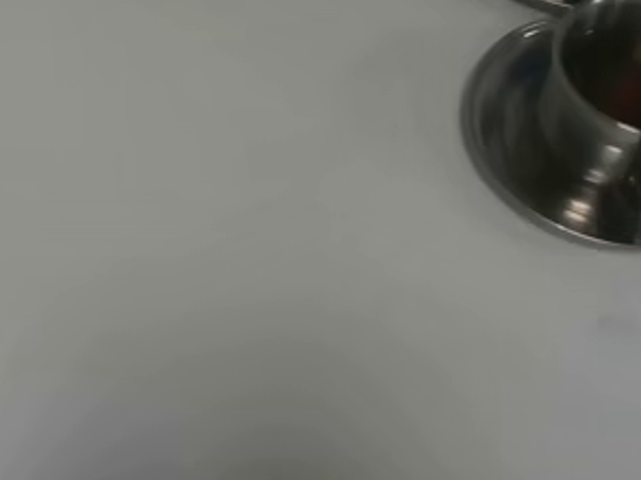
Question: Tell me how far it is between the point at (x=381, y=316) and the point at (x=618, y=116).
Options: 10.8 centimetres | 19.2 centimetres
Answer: 10.8 centimetres

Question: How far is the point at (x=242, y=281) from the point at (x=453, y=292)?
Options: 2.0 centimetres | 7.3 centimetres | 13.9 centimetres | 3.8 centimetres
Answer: 7.3 centimetres

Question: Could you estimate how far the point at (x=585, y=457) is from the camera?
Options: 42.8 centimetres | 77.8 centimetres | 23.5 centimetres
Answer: 42.8 centimetres

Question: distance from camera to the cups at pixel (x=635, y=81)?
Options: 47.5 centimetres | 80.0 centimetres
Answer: 47.5 centimetres

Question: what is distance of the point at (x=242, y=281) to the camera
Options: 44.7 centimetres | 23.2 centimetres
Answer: 44.7 centimetres

